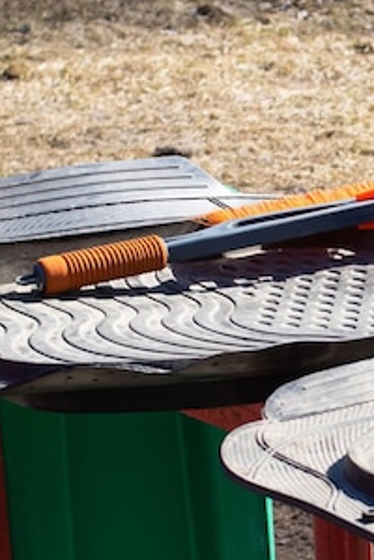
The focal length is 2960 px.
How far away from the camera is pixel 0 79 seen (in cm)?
1311

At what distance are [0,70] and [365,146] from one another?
9.27 ft

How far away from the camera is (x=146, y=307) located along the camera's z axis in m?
3.70

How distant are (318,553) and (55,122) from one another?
8.16m

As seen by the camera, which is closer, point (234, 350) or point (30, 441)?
point (234, 350)

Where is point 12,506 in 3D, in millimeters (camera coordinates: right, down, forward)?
(-221, 287, 3732)

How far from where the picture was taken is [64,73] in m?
13.1

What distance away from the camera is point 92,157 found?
11133 mm

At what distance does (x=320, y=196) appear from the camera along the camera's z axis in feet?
13.5

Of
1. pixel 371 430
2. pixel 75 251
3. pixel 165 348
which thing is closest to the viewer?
pixel 371 430

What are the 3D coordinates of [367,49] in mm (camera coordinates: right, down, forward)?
(805, -1031, 13202)

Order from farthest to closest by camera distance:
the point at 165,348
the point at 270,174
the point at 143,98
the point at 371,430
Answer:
the point at 143,98 → the point at 270,174 → the point at 165,348 → the point at 371,430

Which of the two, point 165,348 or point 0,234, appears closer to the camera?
point 165,348

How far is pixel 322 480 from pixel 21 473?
120 cm

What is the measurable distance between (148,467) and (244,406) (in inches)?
21.9

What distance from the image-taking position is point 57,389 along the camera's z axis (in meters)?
3.22

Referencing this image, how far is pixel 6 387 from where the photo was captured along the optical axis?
3.14m

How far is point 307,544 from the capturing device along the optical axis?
6424mm

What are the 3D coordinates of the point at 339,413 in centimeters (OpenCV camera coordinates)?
(15, 13, 283)

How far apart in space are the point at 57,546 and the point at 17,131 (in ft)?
26.5

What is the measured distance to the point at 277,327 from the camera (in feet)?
11.4

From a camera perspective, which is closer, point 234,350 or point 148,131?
point 234,350

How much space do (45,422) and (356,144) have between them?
734 cm
